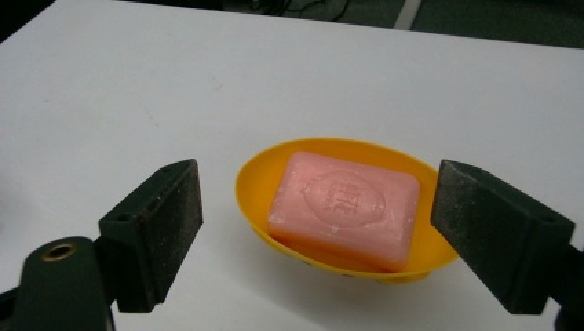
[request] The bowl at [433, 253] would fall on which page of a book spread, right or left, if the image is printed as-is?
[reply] Right.
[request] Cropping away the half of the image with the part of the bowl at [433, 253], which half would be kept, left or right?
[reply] Left.
